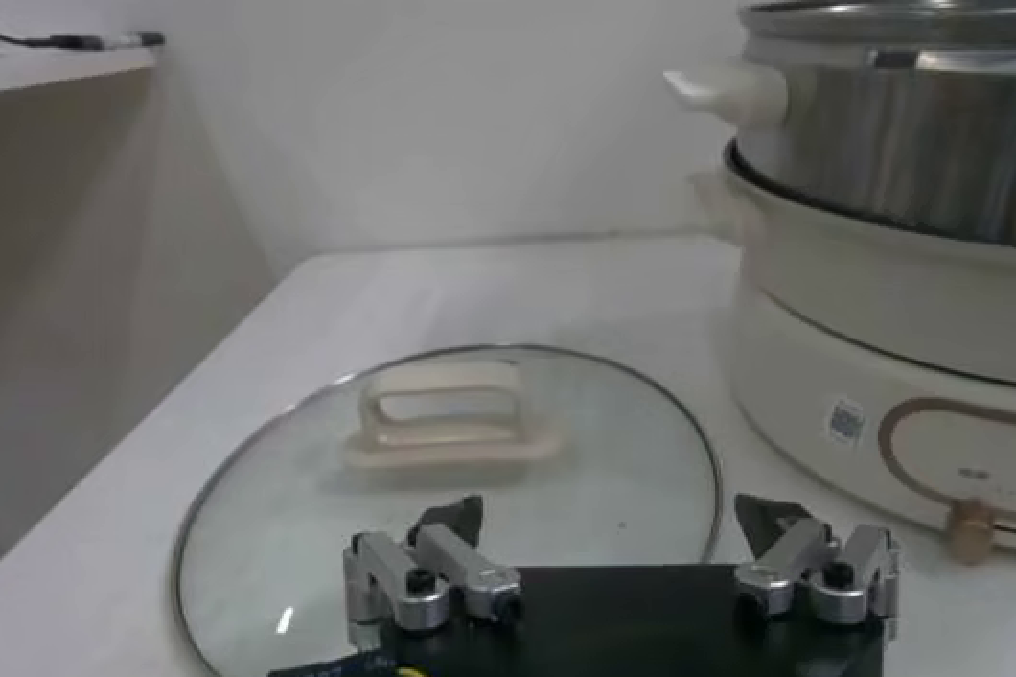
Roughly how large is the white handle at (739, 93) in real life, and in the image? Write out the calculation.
True size ≈ 4.9 cm
Endpoints: (673, 93), (788, 93)
Size in the image = 788 - 673 = 115 px
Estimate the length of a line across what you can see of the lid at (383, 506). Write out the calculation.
True size ≈ 29.0 cm
Endpoints: (173, 565), (694, 420)
Size in the image = √((694 - 173)² + (565 - 420)²) = 541 px
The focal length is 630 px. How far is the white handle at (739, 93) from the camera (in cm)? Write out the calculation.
Depth = focal length · true size / size in the image = 630 · 4.9 / 115 = 26.8 cm
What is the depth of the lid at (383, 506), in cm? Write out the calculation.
Depth = focal length · true size / size in the image = 630 · 29.0 / 541 = 33.8 cm
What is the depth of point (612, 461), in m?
0.360
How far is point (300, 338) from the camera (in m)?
0.518
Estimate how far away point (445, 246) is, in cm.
67.5
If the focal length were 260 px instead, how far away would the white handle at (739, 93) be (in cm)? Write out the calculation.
Depth = focal length · true size / size in the image = 260 · 4.9 / 115 = 11.1 cm
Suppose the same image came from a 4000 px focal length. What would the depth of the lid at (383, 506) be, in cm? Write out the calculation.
Depth = focal length · true size / size in the image = 4000 · 29.0 / 541 = 214.4 cm
